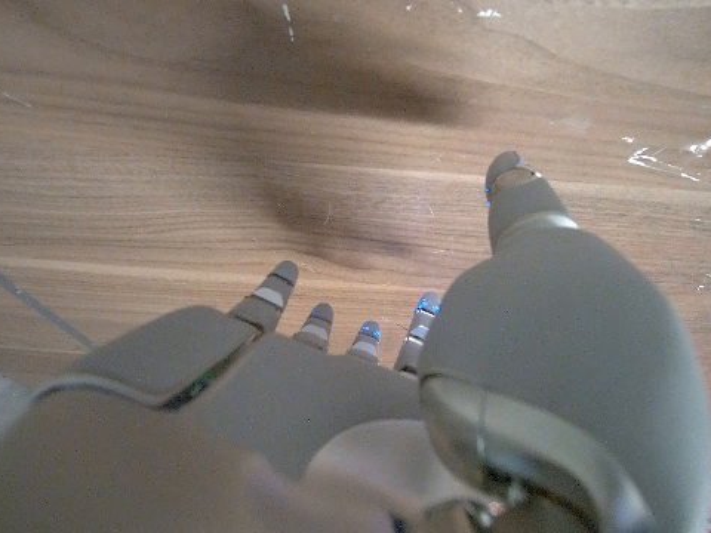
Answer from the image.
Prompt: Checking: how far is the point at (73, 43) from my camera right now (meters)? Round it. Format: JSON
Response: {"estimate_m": 0.17}

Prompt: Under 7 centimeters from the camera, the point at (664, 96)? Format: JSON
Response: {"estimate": false}

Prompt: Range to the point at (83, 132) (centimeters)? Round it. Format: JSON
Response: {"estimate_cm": 20}

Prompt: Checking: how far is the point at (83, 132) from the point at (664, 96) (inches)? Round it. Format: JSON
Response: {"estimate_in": 12}

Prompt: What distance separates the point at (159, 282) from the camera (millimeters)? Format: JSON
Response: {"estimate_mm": 308}

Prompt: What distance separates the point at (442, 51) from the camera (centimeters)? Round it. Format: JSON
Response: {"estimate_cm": 14}

